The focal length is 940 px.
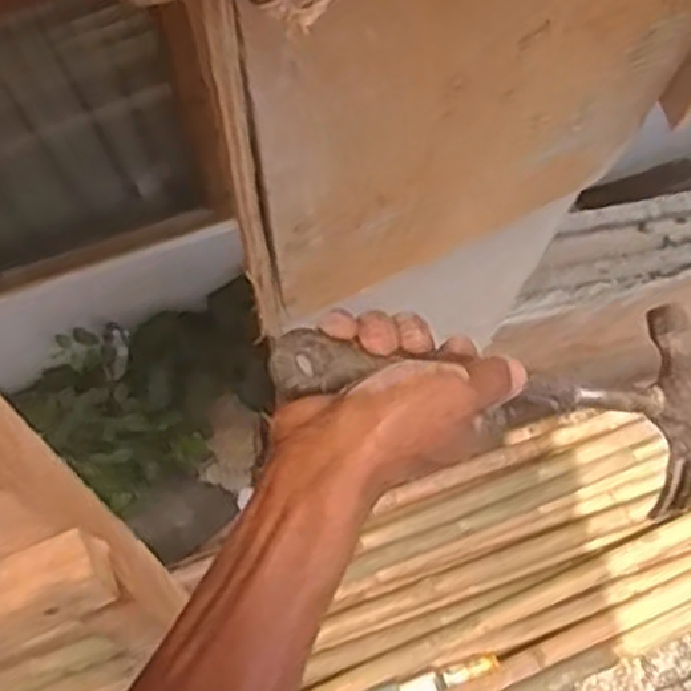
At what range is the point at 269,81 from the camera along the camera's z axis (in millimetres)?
446

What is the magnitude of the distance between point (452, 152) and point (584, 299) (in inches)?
77.18

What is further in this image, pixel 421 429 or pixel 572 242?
pixel 572 242

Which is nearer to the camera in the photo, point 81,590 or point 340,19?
point 340,19

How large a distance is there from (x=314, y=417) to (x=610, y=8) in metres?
0.296

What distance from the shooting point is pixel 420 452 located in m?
0.406

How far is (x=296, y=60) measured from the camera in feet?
1.443

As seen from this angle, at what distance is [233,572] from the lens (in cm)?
38.8

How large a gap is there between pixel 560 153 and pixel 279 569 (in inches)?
17.42

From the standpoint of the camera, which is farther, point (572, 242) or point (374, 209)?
point (572, 242)

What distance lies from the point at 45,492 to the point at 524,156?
0.405 m

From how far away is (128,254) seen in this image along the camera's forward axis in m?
2.852

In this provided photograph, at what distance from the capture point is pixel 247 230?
0.610 meters

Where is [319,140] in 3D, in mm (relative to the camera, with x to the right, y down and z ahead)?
(-15, -117, 527)

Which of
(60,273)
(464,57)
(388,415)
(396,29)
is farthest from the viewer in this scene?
(60,273)

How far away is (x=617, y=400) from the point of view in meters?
0.503

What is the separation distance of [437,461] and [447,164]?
0.927ft

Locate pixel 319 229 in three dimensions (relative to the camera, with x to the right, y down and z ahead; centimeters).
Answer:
(-1.8, -8.3, 65.9)

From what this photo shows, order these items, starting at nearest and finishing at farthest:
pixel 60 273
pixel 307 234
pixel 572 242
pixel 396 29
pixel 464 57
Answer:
pixel 396 29 < pixel 464 57 < pixel 307 234 < pixel 572 242 < pixel 60 273

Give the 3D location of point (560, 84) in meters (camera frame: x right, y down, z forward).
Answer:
(0.138, -0.168, 0.593)

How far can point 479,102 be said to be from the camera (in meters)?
0.569

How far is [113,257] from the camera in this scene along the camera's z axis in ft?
9.303

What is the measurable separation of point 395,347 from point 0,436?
193mm
